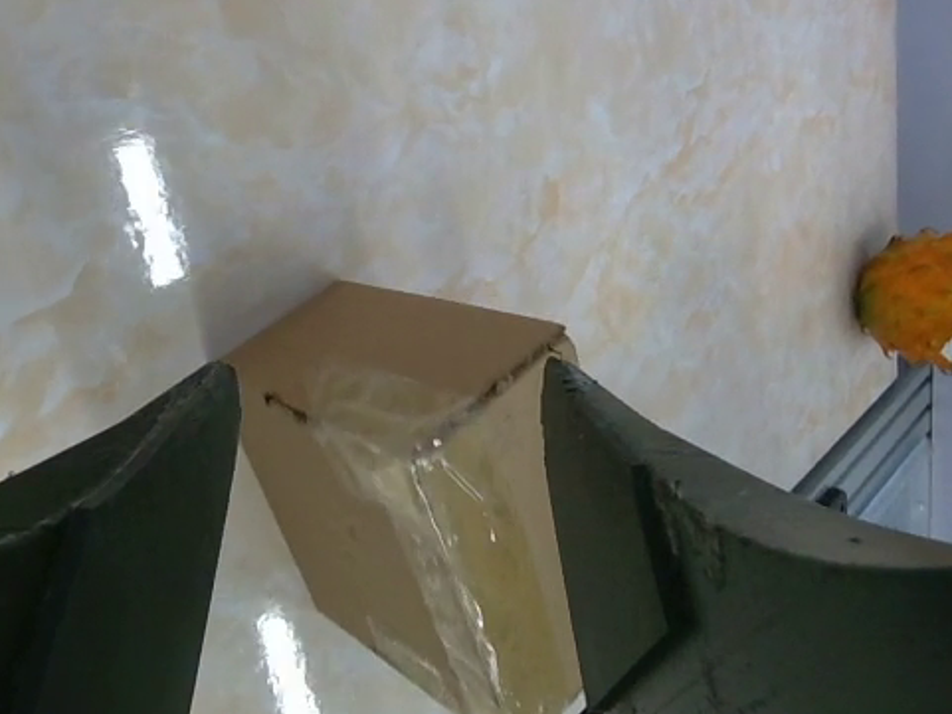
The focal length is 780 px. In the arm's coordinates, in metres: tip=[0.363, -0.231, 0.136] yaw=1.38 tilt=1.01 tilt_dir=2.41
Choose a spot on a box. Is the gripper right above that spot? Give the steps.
Box: at (392, 438)
Where the gripper would land: (154, 328)
Gap right in the image ≈ 0.024 m
Gap up in the image ≈ -0.021 m
Image right, in the arm's axes = (cos(yaw), sin(yaw)) = (cos(1.38), sin(1.38)) = (0.190, 0.982)
Image up, in the arm's axes = (-sin(yaw), cos(yaw)) = (-0.982, 0.190)
Move = gap right × image right + gap up × image up = 0.024 × (0.190, 0.982) + (-0.021) × (-0.982, 0.190) = (0.025, 0.020) m
Goal = tip + move = (0.363, -0.231) + (0.025, 0.020) = (0.388, -0.211) m
Distance to move = √(0.025² + 0.020²) = 0.032 m
Lined up (within 0.02 m)? 0.032 ≥ 0.02, so no
